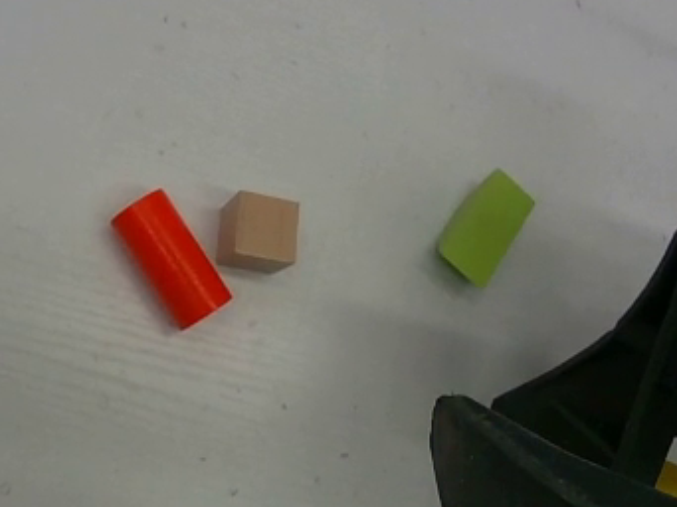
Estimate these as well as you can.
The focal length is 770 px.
Sorting the red-orange cylinder at x=171, y=258 and the lime green block at x=487, y=220 by pixel x in descending order, which comes first, the lime green block at x=487, y=220 or the red-orange cylinder at x=171, y=258?
The lime green block.

Using column numbers that increase to the right, is the column of the red-orange cylinder at x=171, y=258 the smaller number compared with the lime green block at x=487, y=220?
Yes.

